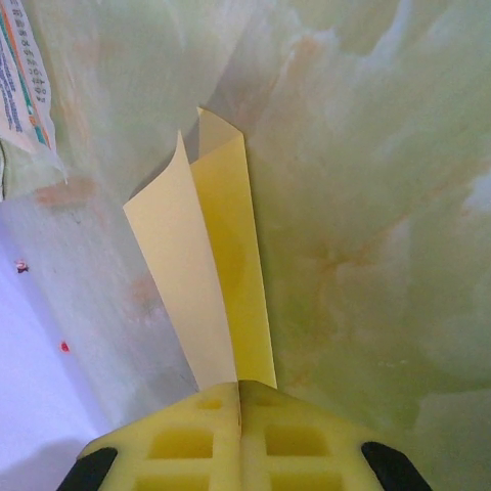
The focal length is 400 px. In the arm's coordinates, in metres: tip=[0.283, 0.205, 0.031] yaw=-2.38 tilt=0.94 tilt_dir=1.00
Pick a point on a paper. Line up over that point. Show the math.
Paper: pixel (191, 219)
Spot straight below the gripper: (299, 359)
Gap right in the picture ≈ -0.042 m
Gap up in the picture ≈ 0.024 m
Picture right, in the arm's axes = (cos(yaw), sin(yaw)) = (cos(-2.38), sin(-2.38)) = (-0.724, -0.690)
Picture up, in the arm's axes = (-sin(yaw), cos(yaw)) = (0.690, -0.724)
Move = gap right × picture right + gap up × picture up = -0.042 × (-0.724, -0.690) + 0.024 × (0.690, -0.724) = (0.047, 0.012) m
New position = tip + move = (0.283, 0.205) + (0.047, 0.012) = (0.330, 0.217) m
Length of the move = √(0.047² + 0.012²) = 0.049 m
Lined up before the move (within 0.02 m)? 0.049 ≥ 0.02, so no
